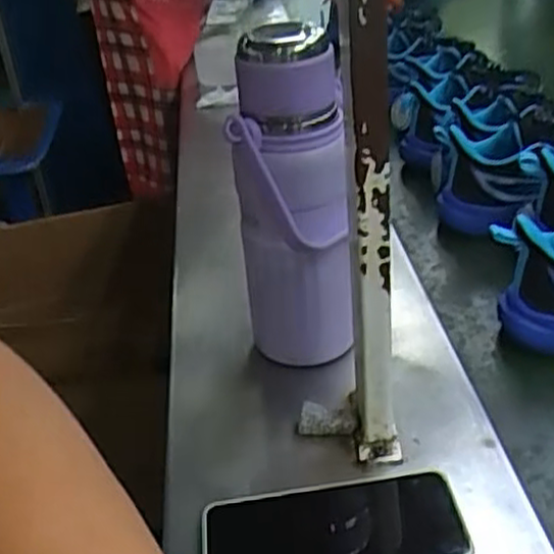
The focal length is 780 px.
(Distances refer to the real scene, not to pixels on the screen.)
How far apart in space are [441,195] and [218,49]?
1.710ft

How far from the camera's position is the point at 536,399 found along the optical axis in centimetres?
62.6

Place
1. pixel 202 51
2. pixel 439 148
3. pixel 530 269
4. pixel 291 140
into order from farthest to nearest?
pixel 202 51
pixel 439 148
pixel 530 269
pixel 291 140

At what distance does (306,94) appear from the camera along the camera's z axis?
52.9 centimetres

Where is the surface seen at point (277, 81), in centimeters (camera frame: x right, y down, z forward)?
(0.0, -13.4, 53.7)

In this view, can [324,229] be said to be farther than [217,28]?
No

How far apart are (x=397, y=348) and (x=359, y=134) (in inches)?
10.19

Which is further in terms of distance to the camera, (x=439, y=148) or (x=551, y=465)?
(x=439, y=148)

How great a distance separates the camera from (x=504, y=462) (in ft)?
1.734

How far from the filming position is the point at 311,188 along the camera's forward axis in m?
0.564

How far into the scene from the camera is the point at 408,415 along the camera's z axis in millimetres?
589

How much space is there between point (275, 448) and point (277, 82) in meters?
0.267

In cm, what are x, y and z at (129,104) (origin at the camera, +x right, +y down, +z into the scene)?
(-26.3, -30.7, 139.8)

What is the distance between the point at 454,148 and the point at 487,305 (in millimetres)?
214

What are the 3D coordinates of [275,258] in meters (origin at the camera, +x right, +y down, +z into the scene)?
(-0.001, -0.014, 0.582)

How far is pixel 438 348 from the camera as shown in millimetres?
664

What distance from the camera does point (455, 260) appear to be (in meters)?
0.817

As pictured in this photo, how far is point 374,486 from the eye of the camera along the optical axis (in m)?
0.510

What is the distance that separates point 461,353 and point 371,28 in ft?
1.087

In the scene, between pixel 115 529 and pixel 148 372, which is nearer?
pixel 115 529

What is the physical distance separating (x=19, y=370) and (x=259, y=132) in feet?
1.056

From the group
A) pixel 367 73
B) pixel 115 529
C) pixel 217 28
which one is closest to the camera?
pixel 115 529

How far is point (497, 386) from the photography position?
0.641 meters
